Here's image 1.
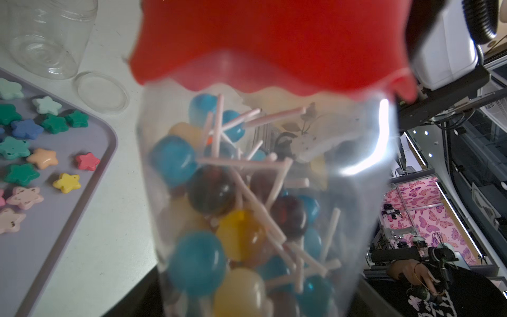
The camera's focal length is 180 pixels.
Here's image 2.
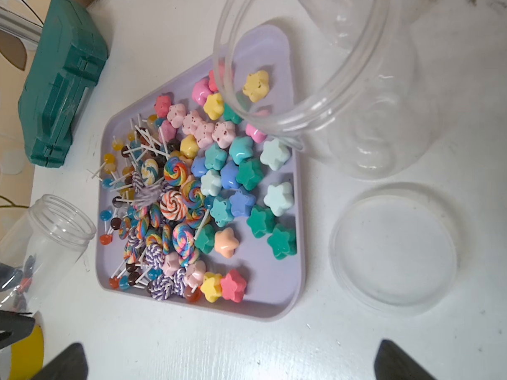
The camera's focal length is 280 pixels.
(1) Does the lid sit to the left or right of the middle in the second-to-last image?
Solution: Left.
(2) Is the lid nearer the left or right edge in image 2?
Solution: Right.
